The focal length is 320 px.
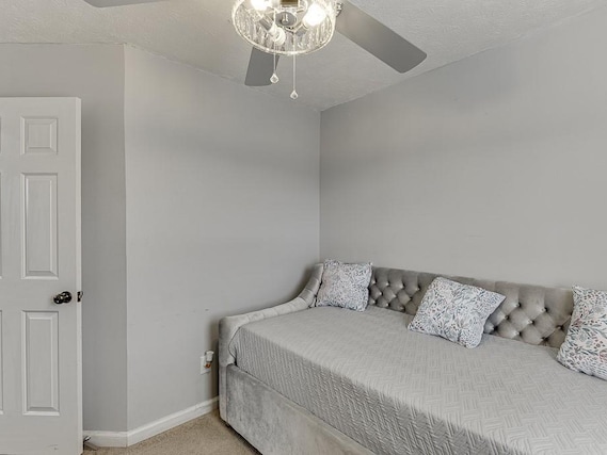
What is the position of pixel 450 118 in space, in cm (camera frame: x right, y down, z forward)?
(106, -78, 227)

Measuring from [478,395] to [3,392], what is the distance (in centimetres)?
248

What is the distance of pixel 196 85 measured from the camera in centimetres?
231

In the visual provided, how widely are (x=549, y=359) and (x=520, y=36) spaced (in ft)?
6.05

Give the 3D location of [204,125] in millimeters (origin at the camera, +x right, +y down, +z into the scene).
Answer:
(-733, -758, 2354)

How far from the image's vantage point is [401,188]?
8.43 ft

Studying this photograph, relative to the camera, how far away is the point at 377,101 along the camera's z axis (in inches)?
107

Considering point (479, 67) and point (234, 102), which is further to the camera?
point (234, 102)

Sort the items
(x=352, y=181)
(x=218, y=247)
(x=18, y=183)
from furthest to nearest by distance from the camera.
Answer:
(x=352, y=181), (x=218, y=247), (x=18, y=183)

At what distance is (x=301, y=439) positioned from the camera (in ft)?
5.25

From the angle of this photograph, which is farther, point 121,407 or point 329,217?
point 329,217

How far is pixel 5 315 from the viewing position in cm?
180

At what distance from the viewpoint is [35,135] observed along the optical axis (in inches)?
71.2

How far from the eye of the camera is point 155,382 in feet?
6.90

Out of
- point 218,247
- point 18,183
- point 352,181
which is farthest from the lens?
point 352,181

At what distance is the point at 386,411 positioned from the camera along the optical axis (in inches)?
51.8

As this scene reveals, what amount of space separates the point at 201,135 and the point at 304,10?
1.46 metres

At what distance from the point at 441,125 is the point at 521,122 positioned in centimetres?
51

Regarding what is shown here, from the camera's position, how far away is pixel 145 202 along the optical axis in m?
2.06

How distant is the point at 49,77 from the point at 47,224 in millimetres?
914

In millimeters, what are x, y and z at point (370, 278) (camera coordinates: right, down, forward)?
(566, 430, 2663)

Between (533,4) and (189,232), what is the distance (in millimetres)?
2402

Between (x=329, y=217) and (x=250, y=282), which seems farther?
(x=329, y=217)
